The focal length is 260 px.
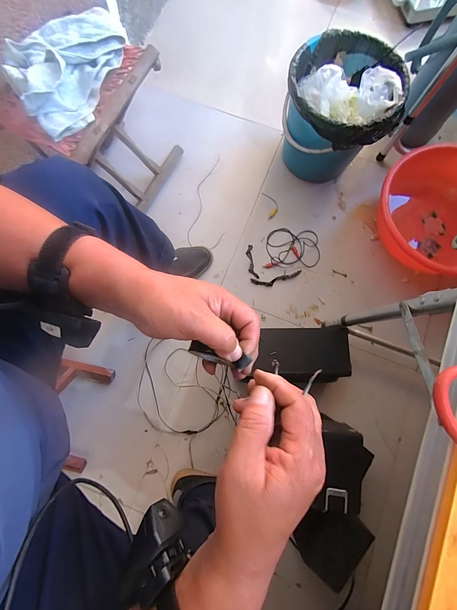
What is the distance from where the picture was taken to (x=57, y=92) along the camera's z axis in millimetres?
508

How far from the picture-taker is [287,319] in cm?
76.9

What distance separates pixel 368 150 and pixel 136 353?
94.8cm

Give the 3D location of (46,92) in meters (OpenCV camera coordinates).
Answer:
(-0.338, -0.395, 0.488)

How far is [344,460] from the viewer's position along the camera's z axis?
19.01 inches

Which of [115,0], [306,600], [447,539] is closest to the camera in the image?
[447,539]

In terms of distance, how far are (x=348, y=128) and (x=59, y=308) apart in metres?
0.673

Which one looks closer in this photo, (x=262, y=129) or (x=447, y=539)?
(x=447, y=539)

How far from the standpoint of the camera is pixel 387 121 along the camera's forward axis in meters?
0.596

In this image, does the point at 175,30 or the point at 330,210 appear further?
the point at 175,30

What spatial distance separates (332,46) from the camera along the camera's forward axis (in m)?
0.633

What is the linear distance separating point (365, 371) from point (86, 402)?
0.781 meters

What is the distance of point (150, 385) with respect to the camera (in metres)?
0.732

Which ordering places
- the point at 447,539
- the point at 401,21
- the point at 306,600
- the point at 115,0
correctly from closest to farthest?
the point at 447,539 → the point at 306,600 → the point at 115,0 → the point at 401,21

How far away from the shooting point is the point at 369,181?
82.3 cm

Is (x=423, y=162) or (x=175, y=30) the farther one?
(x=175, y=30)

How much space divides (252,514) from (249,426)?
52 millimetres

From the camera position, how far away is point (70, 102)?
0.533 meters

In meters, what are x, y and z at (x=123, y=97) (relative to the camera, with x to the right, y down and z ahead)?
(-0.219, -0.430, 0.546)

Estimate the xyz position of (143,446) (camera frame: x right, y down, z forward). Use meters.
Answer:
(-0.226, 0.379, 0.702)

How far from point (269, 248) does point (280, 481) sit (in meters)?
0.696

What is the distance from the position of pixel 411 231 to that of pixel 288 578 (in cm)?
100.2

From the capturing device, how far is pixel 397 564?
0.223 metres
